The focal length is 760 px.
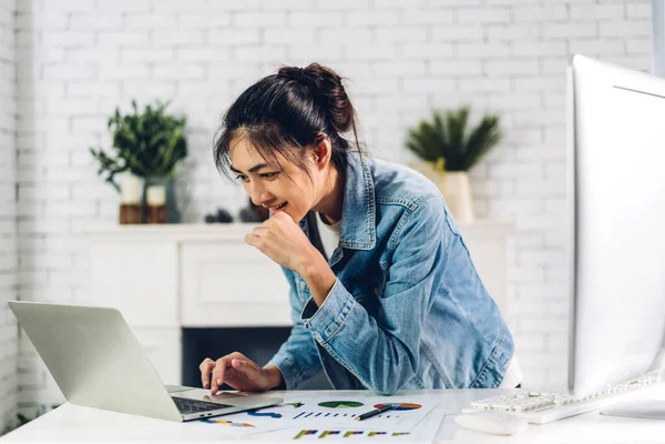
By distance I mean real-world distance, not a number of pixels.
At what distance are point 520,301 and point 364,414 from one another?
8.58ft

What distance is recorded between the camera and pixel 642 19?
361cm

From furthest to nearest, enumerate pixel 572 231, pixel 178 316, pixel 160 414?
pixel 178 316
pixel 160 414
pixel 572 231

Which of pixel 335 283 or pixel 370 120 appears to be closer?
pixel 335 283

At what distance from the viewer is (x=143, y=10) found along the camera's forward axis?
3.70 m

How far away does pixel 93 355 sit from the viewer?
1192 mm

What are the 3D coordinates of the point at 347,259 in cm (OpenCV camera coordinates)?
(3, 7, 151)

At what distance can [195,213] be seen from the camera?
3.67 metres

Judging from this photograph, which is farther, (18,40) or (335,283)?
(18,40)

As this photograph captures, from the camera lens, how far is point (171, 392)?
1385 mm

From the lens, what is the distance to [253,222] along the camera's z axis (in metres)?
3.47

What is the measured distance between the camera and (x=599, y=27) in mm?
3625

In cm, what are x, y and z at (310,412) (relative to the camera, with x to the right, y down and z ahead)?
(-3, 30, 120)

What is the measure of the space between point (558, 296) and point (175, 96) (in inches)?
81.7

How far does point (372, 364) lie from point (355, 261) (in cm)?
24

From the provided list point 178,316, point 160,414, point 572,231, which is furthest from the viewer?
point 178,316

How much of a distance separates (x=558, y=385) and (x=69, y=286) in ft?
9.66

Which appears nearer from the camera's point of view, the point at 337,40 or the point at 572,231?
the point at 572,231

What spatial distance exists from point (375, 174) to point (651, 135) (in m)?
0.62

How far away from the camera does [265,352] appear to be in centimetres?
358

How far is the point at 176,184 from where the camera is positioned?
12.0 ft

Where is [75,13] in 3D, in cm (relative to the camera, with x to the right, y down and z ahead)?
(-125, -101, 371)

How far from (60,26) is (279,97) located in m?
2.67
